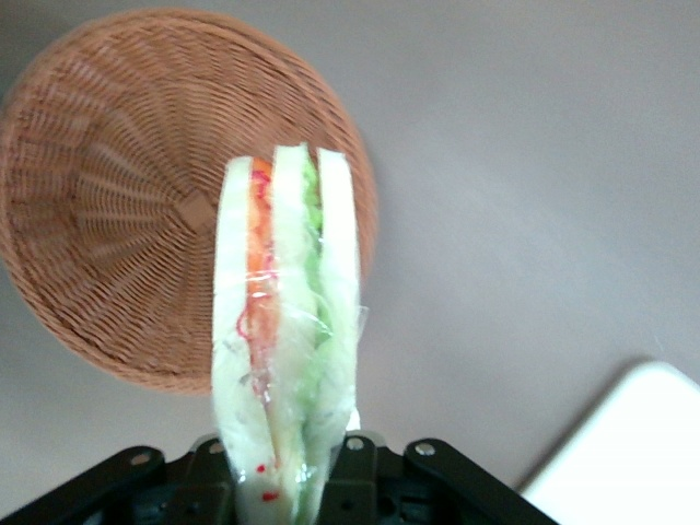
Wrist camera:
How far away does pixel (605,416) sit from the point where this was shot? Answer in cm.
about 42.2cm
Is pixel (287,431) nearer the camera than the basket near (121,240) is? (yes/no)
yes
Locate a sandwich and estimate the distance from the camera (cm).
(286,327), 10.6cm
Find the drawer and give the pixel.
not in the image
